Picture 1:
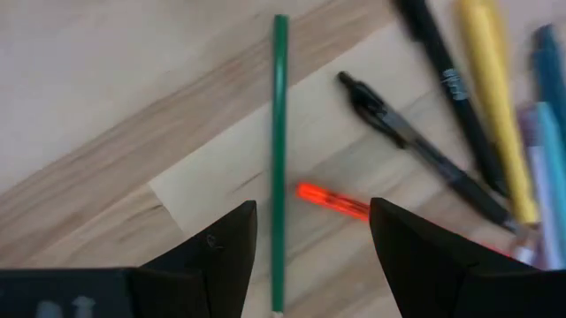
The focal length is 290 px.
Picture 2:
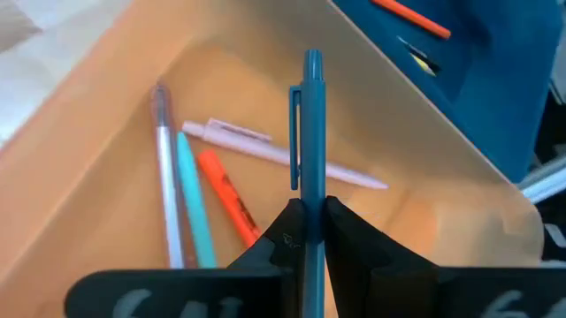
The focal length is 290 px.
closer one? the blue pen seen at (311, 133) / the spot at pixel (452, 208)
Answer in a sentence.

Of the blue pen seen at (311, 133) and the spot at pixel (452, 208), the camera is closer to the blue pen seen at (311, 133).

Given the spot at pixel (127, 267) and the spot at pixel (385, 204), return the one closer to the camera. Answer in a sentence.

Comparing how far the spot at pixel (127, 267) and the spot at pixel (385, 204) are from the camera, the nearer is the spot at pixel (127, 267).

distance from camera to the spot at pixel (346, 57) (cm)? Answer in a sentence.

The depth of the spot at pixel (346, 57) is 15.3 cm.

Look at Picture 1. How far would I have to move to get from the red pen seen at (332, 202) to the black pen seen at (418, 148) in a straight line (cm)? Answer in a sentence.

The distance separating the red pen seen at (332, 202) and the black pen seen at (418, 148) is roughly 5.6 cm.

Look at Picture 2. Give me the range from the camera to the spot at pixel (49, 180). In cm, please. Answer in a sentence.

Relative to the camera, the spot at pixel (49, 180) sits at a depth of 12.3 cm.

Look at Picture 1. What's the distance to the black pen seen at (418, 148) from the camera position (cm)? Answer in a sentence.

From where the picture was taken, the black pen seen at (418, 148) is about 15.6 cm away.

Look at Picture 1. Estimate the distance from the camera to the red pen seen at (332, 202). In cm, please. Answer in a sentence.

The red pen seen at (332, 202) has a depth from the camera of 15.4 cm.

